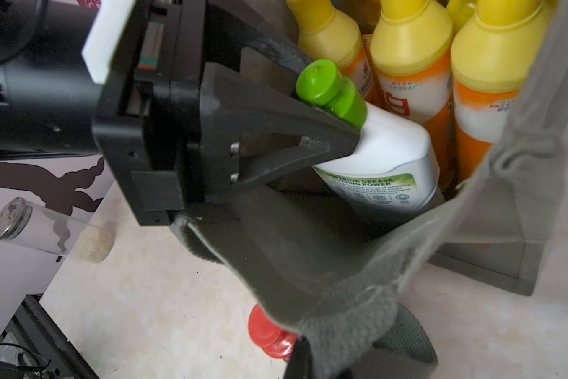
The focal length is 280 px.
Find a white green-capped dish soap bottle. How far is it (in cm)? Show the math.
Position in the image: (385, 179)
Edge pixels: (327, 184), (393, 115)
Apparent size = sqrt((393 - 327)^2 + (184 - 115)^2) = 95 px
True size ≈ 6.0 cm
Depth = focal length * true size / apparent size = 280 * 6.0 / 95 = 17.7 cm
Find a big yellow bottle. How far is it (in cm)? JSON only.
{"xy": [411, 40], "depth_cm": 18.0}
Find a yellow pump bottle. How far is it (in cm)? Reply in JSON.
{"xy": [330, 39], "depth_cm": 21.0}
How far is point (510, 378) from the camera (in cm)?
24.7
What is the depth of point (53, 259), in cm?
64.7
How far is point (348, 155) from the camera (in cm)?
15.8
